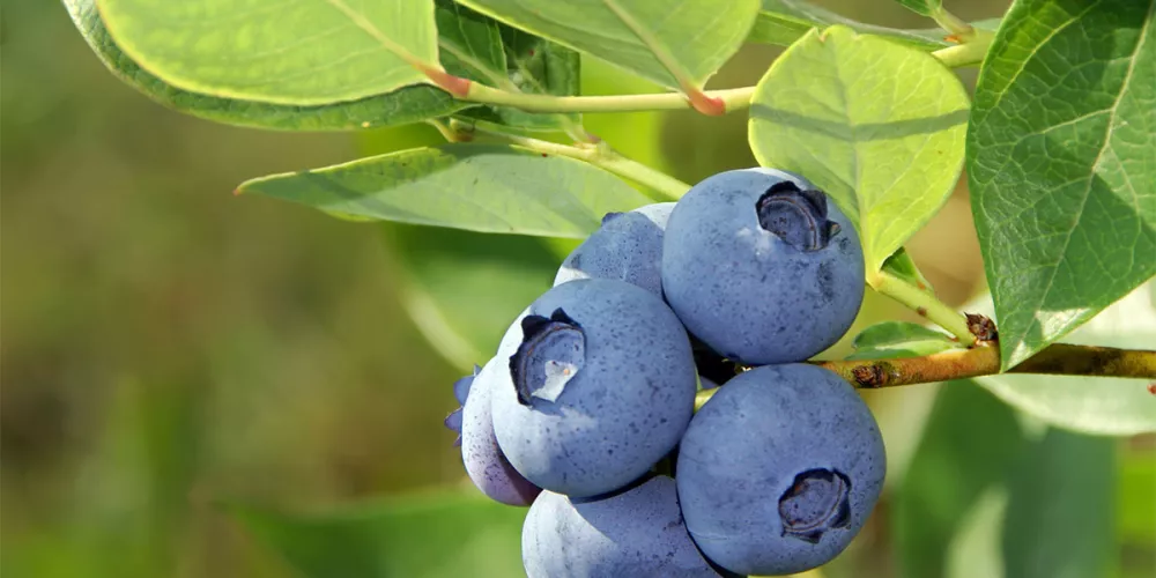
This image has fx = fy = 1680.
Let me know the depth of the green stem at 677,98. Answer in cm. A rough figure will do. 12cm.
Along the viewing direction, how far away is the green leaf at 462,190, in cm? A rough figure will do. Roughly 14cm from the viewpoint.
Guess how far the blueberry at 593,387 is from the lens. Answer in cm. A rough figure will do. 11cm or so.
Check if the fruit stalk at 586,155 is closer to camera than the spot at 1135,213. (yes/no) no
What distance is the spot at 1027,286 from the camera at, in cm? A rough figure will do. I'd estimate 11cm.
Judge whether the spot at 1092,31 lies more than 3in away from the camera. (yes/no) yes
